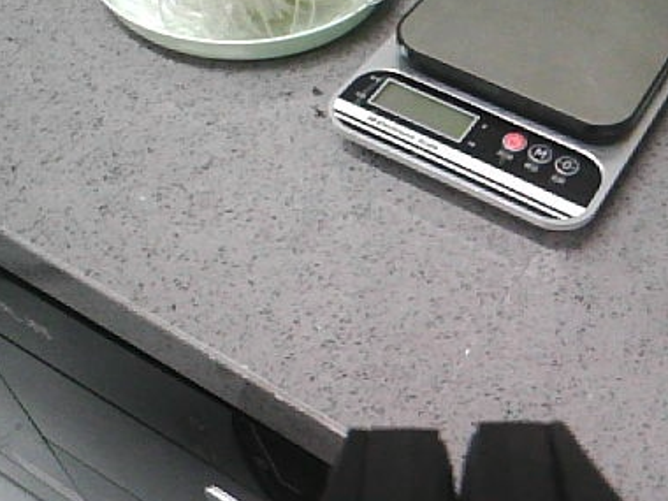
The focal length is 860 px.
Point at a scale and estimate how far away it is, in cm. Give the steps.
Location: (519, 87)
Opposite edges: (420, 0), (643, 135)
Span in pixels = sqrt((643 - 420)^2 + (135 - 0)^2) = 261 px
Real span: about 14.1 cm
Distance = focal length * real span / span in pixels = 860 * 14.1 / 261 = 46.5 cm
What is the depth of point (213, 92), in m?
0.472
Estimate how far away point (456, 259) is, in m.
0.411
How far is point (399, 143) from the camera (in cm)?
42.8
